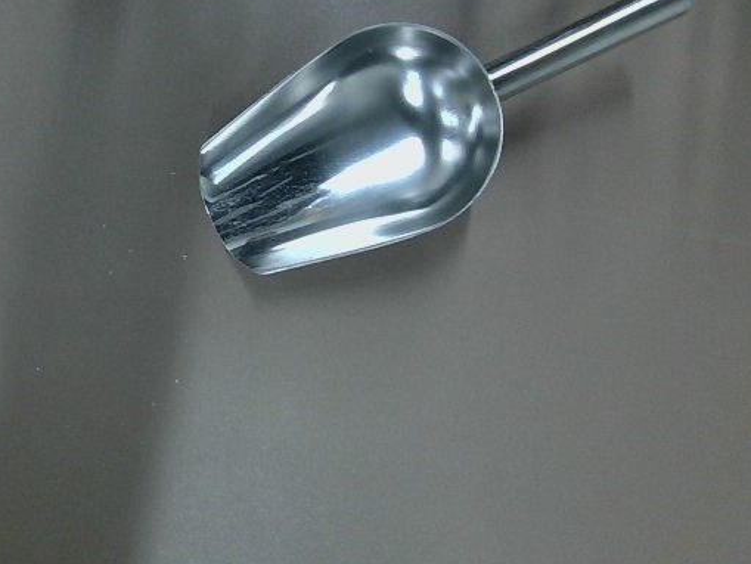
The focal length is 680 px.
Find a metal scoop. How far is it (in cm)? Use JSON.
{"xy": [353, 170], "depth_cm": 32.9}
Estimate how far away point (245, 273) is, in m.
0.351
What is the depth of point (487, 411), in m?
0.353
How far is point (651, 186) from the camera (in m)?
0.356
